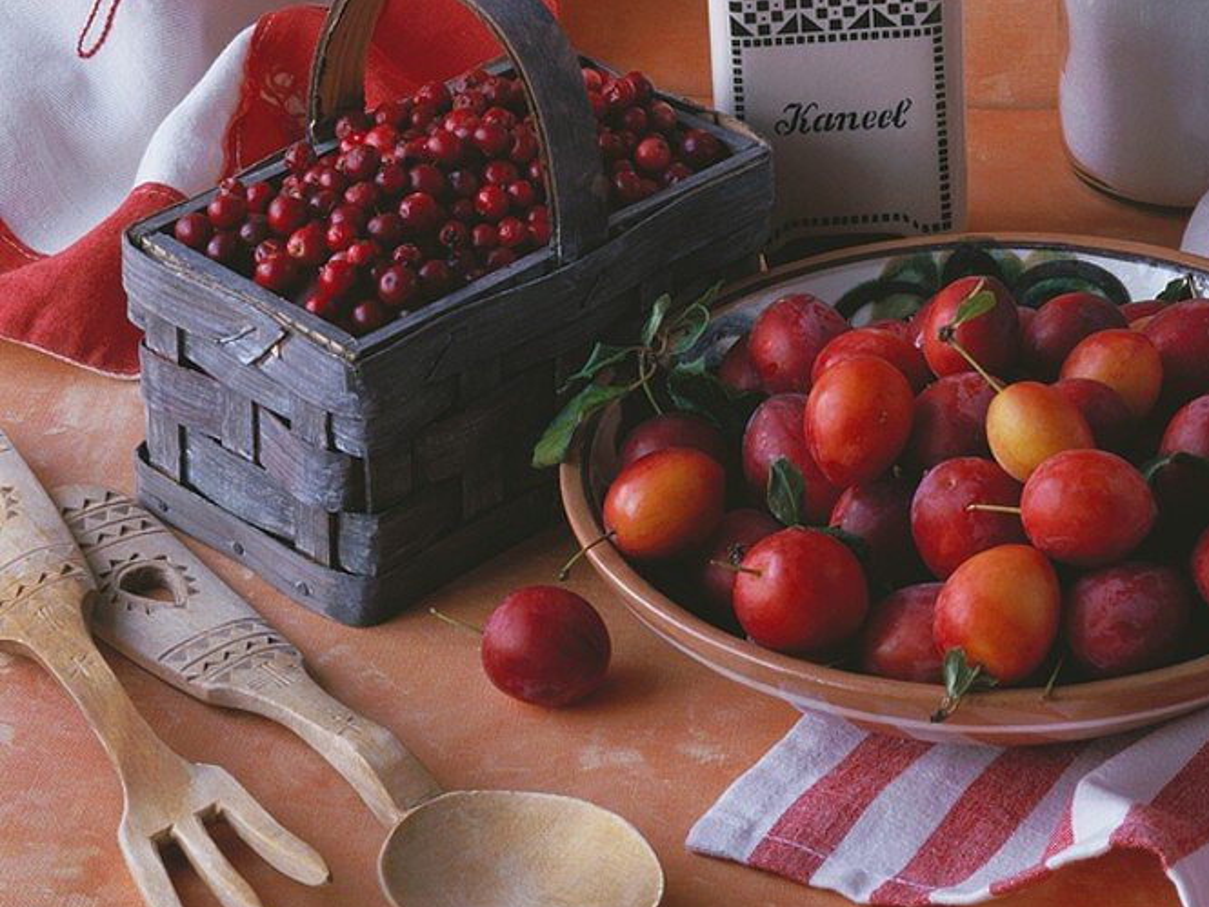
(1) How far is the shallow brown bowl at (1084, 702) from me, looking through this camera, in inches? Number only.
Solution: 37.9
(2) Roughly how far is the carved wooden spoon at (437, 835) from the wooden basket at (437, 373) in the actual scene, in inches? Number only.
Solution: 6.1
(3) Compared with point (177, 57), is the carved wooden spoon at (437, 835) farther from the camera?
Solution: No
(4) I'd like the distance from the camera to the wooden basket at (437, 373). In inches, please. Number only.
Solution: 41.4
(5) How far is point (257, 475) from where the picture was taken, in inches? Number only.
Solution: 42.9
(6) What's the z-distance of point (559, 293) from the camera, in inches? Number only.
Solution: 42.4
(7) The shallow brown bowl at (1084, 702) is how far from point (559, 293), in inches? Number only.
Solution: 9.1
(8) Range to point (331, 291), in inches? Number only.
Solution: 41.3
